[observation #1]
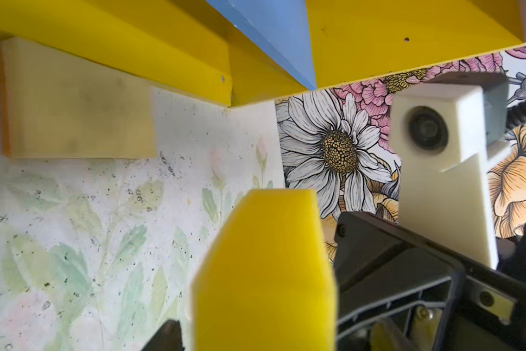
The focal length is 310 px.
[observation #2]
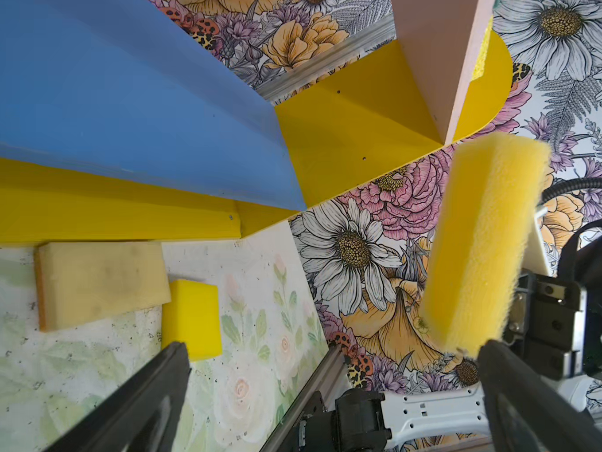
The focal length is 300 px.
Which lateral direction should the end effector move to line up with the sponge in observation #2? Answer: right
